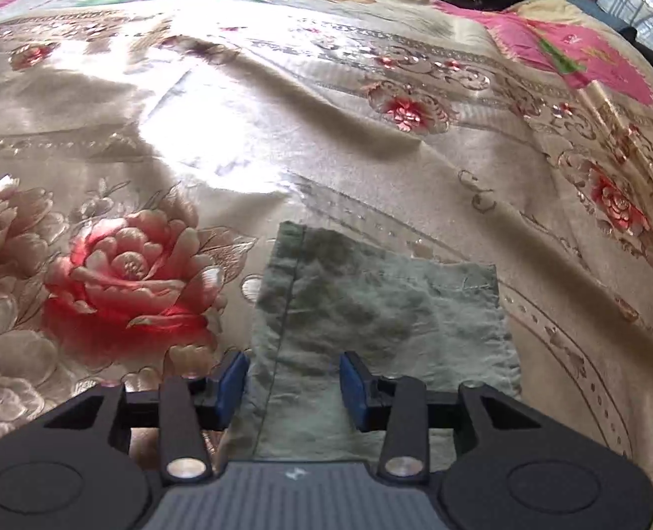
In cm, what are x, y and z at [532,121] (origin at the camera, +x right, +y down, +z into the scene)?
(22.5, -15.5, 33.3)

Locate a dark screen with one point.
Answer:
(648, 4)

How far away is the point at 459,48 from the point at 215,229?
42.4 centimetres

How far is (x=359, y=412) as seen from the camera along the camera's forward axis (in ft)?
0.31

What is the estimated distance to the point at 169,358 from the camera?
0.429 ft

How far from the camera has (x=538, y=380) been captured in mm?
155

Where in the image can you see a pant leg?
(374, 315)

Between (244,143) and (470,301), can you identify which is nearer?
(470,301)

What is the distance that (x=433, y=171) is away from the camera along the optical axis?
0.24m

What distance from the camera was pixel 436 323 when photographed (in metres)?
0.15

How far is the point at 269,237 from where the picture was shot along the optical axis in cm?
17.0

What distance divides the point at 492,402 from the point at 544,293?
0.477 feet

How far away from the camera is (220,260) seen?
0.520 ft

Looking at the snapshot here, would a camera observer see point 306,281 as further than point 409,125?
No

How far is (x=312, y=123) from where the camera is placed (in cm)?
24.0

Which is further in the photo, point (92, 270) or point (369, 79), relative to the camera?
point (369, 79)

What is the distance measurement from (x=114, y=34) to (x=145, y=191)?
0.927 feet

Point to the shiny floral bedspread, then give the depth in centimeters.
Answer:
[125, 148], 19.0 centimeters

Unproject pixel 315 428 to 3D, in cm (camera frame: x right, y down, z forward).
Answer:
(-0.3, 5.5, 11.7)

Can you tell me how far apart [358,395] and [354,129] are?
0.20m
